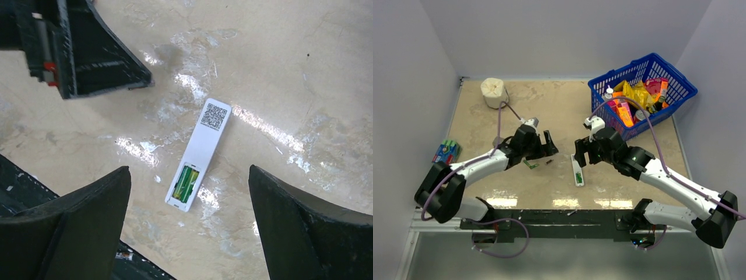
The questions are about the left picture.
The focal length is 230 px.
distance from the remote control located at (205, 137) to the surface at (124, 212)? Measure in centimetres.
=> 17.3
distance from the surface at (228, 153) to the surface at (115, 50)? Measure in centimetres.
=> 18.5
distance from the surface at (88, 116) to the surface at (53, 119)? Measure in centimetres.
=> 5.9
